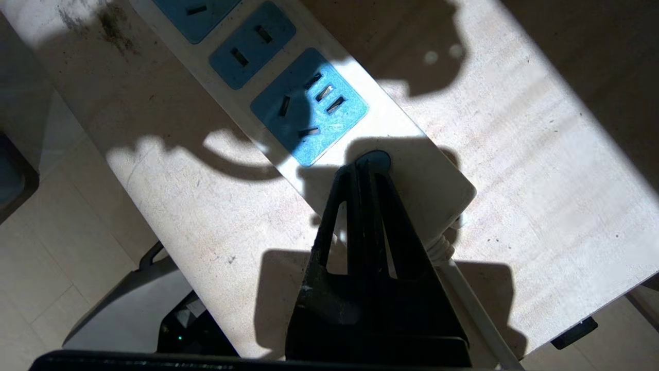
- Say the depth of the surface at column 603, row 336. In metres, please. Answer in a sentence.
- The estimated depth of the surface at column 603, row 336 from the camera is 0.812 metres.
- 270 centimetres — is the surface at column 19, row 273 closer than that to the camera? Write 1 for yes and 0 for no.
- 1
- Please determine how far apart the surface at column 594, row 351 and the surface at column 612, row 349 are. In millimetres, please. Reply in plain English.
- Straight-line distance, the surface at column 594, row 351 to the surface at column 612, row 349: 42 millimetres.
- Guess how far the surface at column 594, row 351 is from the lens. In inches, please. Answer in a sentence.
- In camera coordinates, the surface at column 594, row 351 has a depth of 32.1 inches.
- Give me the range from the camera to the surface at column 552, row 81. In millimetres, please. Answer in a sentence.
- Seen from the camera, the surface at column 552, row 81 lies at a depth of 151 millimetres.
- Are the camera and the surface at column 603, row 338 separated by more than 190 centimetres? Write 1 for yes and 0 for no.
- 0
